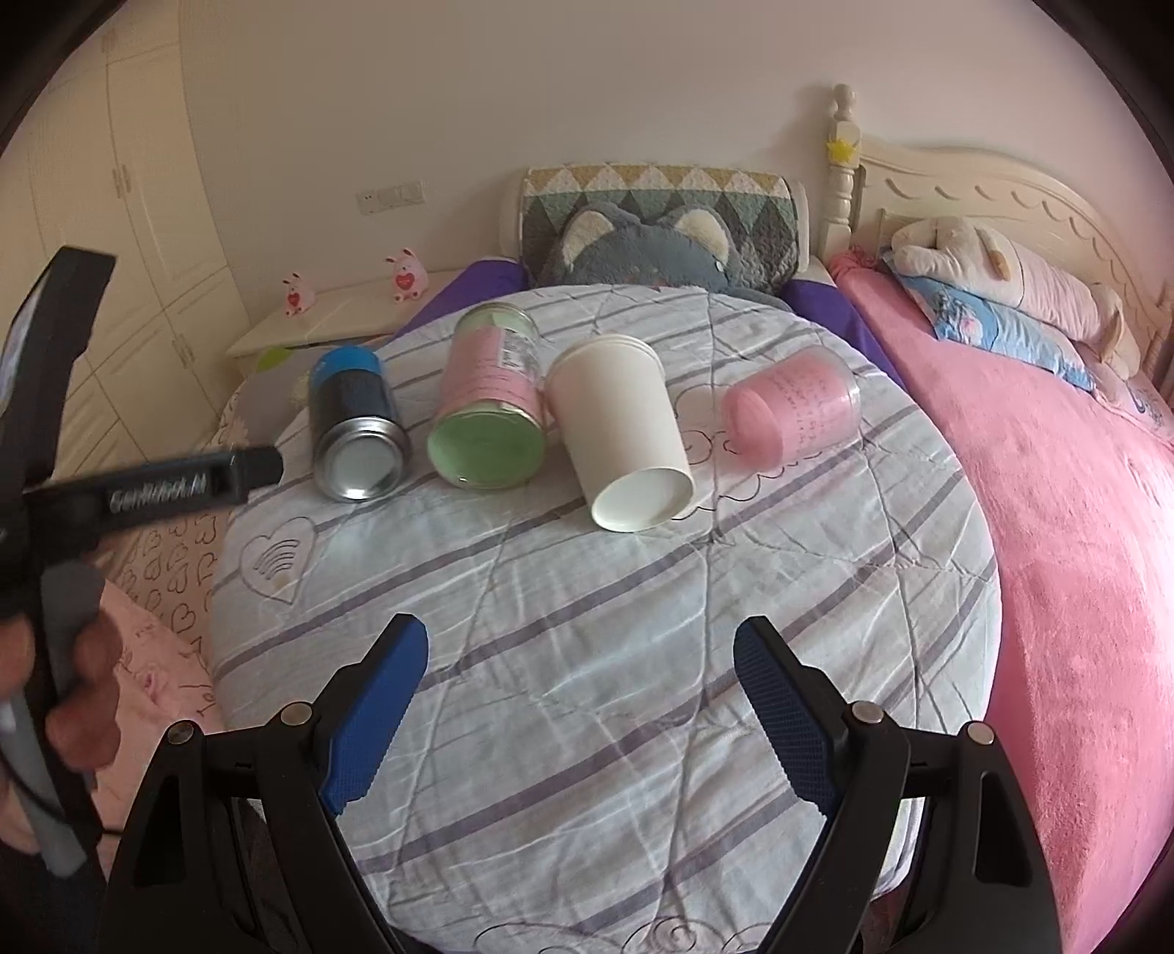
Q: Would the pink cup at <797, 409> get closer to the centre if the camera's view shifted right?
[A] no
[B] yes
A: [B]
Q: With the camera turned upside down around its lens axis, which side of the pink cup at <797, 409> would the white paper cup at <609, 402> be on, right or left?
[A] left
[B] right
A: [B]
Q: If you swept your eyes down from the top edge of the picture, which of the grey plush cat at <605, 246> or the pink cup at <797, 409> would you come to first?
[A] the pink cup
[B] the grey plush cat
A: [B]
